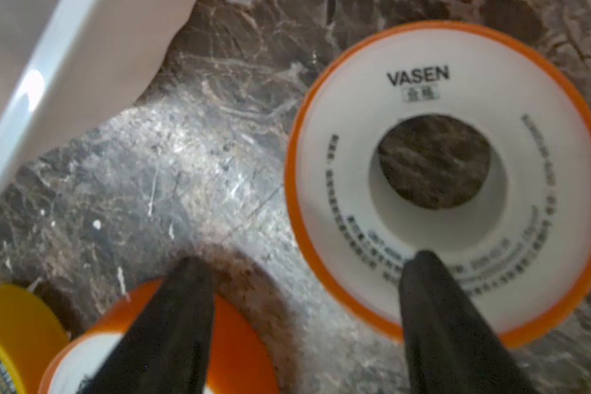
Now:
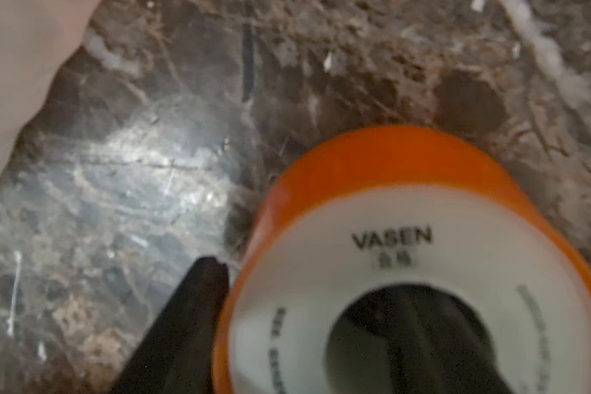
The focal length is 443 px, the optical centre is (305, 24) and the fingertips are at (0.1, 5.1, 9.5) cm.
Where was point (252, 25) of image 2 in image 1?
out of view
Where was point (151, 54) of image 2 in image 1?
out of view
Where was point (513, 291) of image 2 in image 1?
[519, 119]
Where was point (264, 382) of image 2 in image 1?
[322, 200]
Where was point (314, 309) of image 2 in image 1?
[360, 136]
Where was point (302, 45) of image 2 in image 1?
out of view
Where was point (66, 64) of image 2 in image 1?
out of view
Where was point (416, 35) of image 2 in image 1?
out of view
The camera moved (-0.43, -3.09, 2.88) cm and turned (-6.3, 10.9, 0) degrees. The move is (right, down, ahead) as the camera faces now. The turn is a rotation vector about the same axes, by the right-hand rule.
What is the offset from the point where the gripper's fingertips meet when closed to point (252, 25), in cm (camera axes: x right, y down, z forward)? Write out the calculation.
In image 1: out of view, so can't triangulate
Depth ~ 9.8 cm
Right of the camera = (x - centre x) * depth / focal length = (252 - 305) * 9.8 / 443 = -1.2 cm
Down from the camera = (y - centre y) * depth / focal length = (25 - 24) * 9.8 / 443 = 0.0 cm
Offset = (right, down, depth) - fingertips = (-1.2, 0.0, 9.8) - (0.1, 5.1, 9.5) = (-1.3, -5.1, 0.3) cm
Between the fingers? no
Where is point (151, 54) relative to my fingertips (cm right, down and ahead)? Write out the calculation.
In image 1: out of view, so can't triangulate
Depth ~ 10.0 cm
Right of the camera = (x - centre x) * depth / focal length = (151 - 305) * 10.0 / 443 = -3.5 cm
Down from the camera = (y - centre y) * depth / focal length = (54 - 24) * 10.0 / 443 = 0.7 cm
Offset = (right, down, depth) - fingertips = (-3.5, 0.7, 10.0) - (0.1, 5.1, 9.5) = (-3.6, -4.4, 0.5) cm
Between the fingers? no
